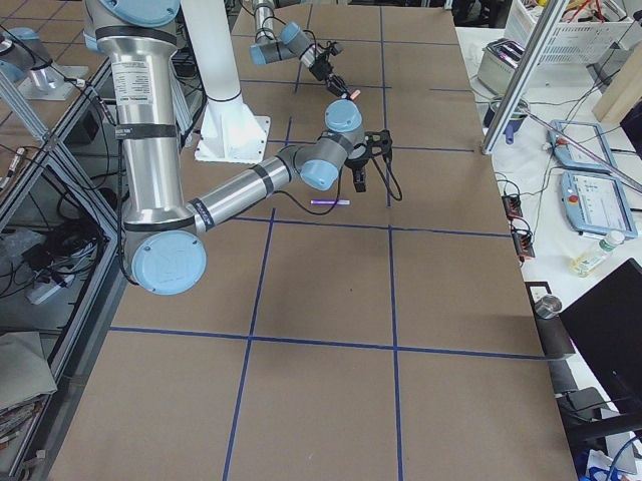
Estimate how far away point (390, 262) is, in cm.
116.6
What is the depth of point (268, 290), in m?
1.107
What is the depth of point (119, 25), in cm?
53.0
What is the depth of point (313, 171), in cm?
79.8
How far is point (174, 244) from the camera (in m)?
0.608
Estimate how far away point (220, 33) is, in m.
1.106
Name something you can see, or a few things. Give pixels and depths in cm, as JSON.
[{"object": "white power strip", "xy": [35, 296], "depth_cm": 186.8}, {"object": "orange black connector strip", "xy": [524, 241], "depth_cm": 128.0}, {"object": "black monitor", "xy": [604, 326], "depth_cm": 85.8}, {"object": "clear plastic bottle", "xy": [584, 264], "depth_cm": 120.8}, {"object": "white plastic crate", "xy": [584, 28], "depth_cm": 183.0}, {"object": "silver toaster", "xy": [501, 58], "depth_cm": 175.1}]
